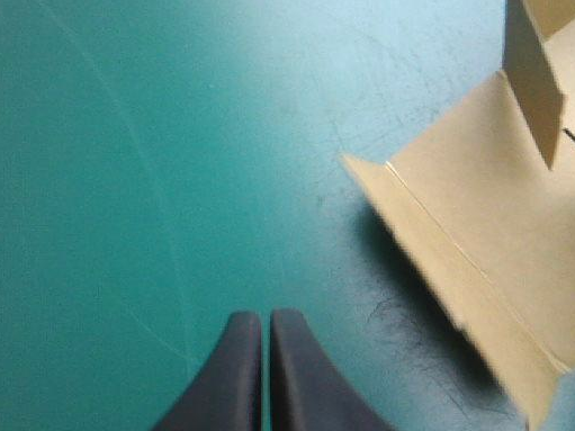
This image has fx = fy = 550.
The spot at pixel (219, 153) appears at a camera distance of 44.9 cm.
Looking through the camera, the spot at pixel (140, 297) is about 42.4 cm away.
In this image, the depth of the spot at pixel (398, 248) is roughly 40.9 cm.
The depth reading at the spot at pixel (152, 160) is 45.5 cm.
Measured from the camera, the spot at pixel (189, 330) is 41.2 cm away.
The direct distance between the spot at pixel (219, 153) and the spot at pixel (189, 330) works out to 14.2 cm.
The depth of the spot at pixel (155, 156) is 45.5 cm.
